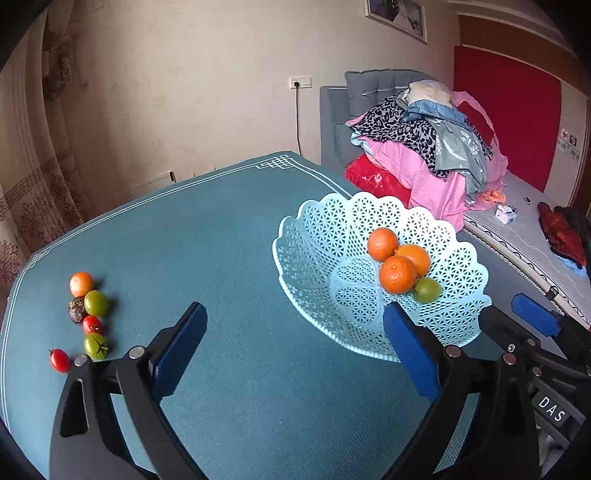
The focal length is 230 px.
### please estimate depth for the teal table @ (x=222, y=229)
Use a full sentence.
The photo places the teal table @ (x=222, y=229) at a depth of 31.7 cm.

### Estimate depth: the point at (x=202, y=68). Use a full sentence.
Looking through the camera, the point at (x=202, y=68) is about 95.2 cm away.

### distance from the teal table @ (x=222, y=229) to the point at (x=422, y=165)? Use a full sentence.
Measured point to point, the teal table @ (x=222, y=229) and the point at (x=422, y=165) are 109.4 cm apart.

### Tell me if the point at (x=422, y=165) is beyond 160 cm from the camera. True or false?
false

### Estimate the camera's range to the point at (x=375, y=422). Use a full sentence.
The point at (x=375, y=422) lies at roughly 12.7 cm from the camera.

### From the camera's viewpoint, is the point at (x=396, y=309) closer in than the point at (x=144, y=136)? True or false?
true

